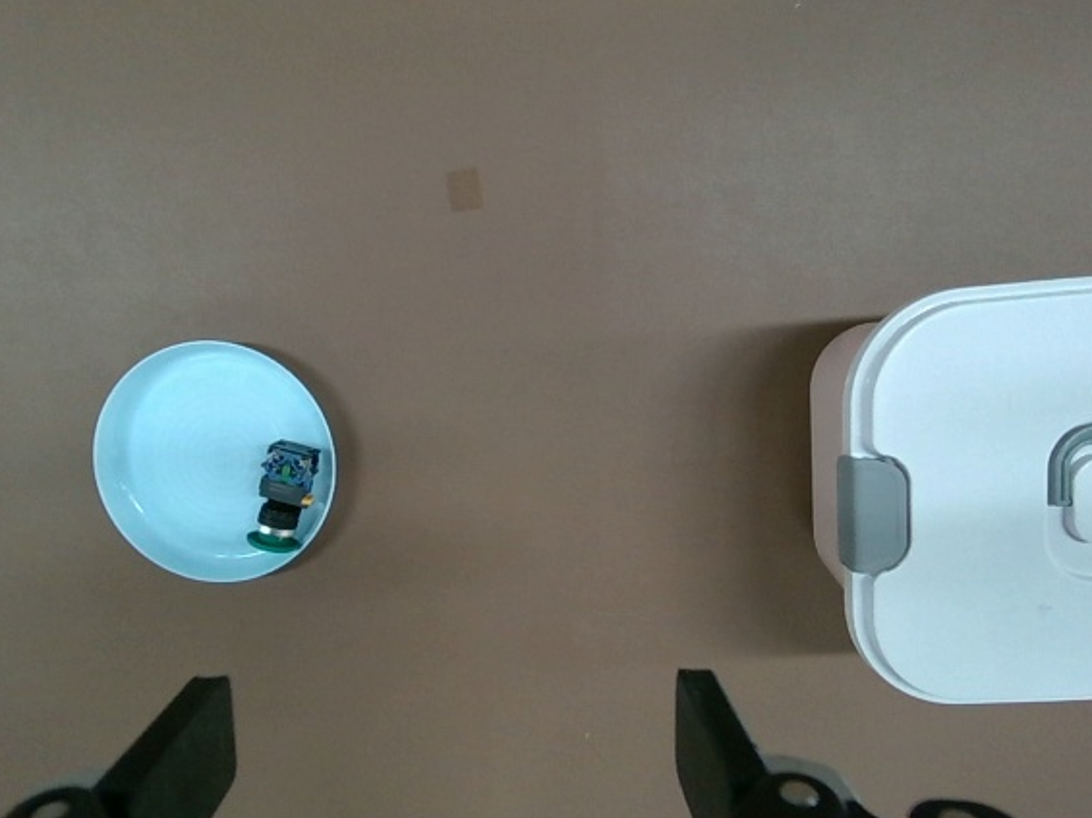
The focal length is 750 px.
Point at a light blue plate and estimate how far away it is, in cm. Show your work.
Position in the image: (188, 424)
Edge pixels: (93, 461), (335, 461)
Size in the image = 335 - 93 = 242 px
Physical size ≈ 18.6 cm
Distance from the camera = focal length × physical size / size in the image = 750 × 18.6 / 242 = 57.6 cm
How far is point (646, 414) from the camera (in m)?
0.559
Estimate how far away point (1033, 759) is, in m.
0.580
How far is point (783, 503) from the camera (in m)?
0.563
